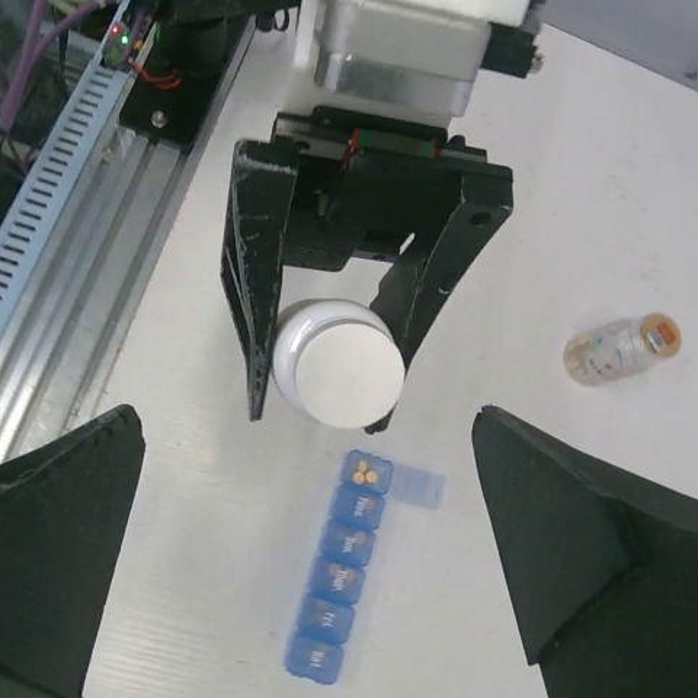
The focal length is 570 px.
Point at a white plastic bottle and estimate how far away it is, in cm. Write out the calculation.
Pixel: (618, 349)
Endpoints: (566, 367), (677, 330)
Apparent size = √((677 − 566)² + (367 − 330)²) = 117 px
Real size ≈ 10.2 cm
Distance = focal length × real size ÷ apparent size = 570 × 10.2 ÷ 117 = 49.7 cm
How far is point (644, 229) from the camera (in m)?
0.61
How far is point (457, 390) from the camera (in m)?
0.51
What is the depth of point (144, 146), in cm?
51.2
